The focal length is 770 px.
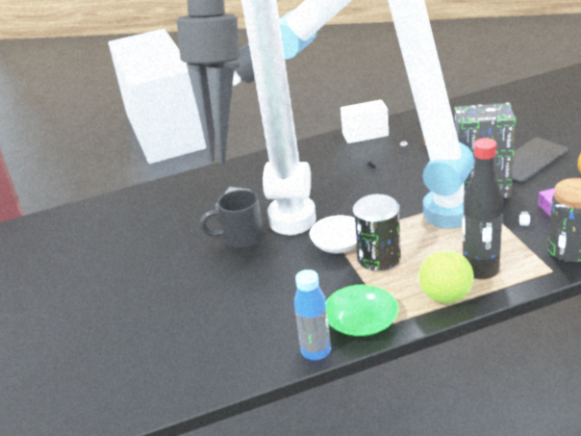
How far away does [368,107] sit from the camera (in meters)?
1.651

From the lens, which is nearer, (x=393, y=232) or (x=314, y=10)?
(x=393, y=232)

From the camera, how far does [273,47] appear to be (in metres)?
1.204

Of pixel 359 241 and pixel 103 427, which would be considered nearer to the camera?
pixel 103 427

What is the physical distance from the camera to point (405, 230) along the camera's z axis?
137.4 centimetres

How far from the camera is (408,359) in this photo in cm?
219.3

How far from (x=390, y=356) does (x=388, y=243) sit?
7.64 inches

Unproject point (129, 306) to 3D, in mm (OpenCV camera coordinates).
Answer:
(-268, 147, 1286)

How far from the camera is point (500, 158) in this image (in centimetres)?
138.1

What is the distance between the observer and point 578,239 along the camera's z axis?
1.221 m

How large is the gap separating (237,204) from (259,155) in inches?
10.53

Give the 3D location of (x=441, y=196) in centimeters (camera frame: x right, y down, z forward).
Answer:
(26.2, -3.7, 135.0)

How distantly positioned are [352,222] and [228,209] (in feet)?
0.750

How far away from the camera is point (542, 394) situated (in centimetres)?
203.7

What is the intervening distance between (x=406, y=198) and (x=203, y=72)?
2.012 ft

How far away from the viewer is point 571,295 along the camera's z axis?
1.222 m

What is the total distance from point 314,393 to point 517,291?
1.028 m

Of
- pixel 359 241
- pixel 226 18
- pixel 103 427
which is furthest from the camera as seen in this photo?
pixel 359 241

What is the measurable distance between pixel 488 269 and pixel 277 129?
0.411m

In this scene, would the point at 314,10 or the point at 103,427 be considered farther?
the point at 314,10

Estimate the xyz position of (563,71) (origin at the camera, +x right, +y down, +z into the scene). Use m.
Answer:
(0.644, -0.345, 1.835)

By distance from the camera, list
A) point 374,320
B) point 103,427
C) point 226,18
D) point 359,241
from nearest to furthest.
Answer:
1. point 226,18
2. point 103,427
3. point 374,320
4. point 359,241

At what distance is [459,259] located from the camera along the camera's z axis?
117.4 centimetres
